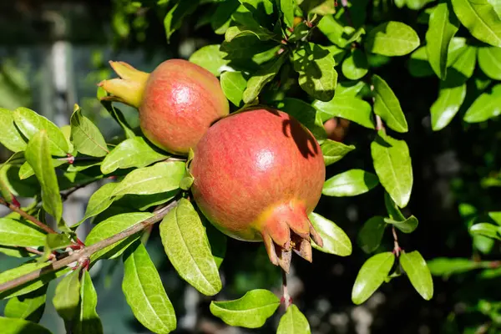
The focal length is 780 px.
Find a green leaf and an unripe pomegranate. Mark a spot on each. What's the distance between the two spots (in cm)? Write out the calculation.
Green leaf: pixel (189, 248), depth ≈ 37.9 cm
Unripe pomegranate: pixel (261, 180), depth ≈ 37.0 cm
Offset across the image ≈ 4.8 cm
Depth offset = 37.9 - 37.0 = 0.9 cm
Distance = √(offset across the image² + depth offset²) = √(4.8² + 0.9²) = 4.9 cm
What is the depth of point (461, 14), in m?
0.407
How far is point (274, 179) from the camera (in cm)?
37.1
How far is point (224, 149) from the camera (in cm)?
37.6
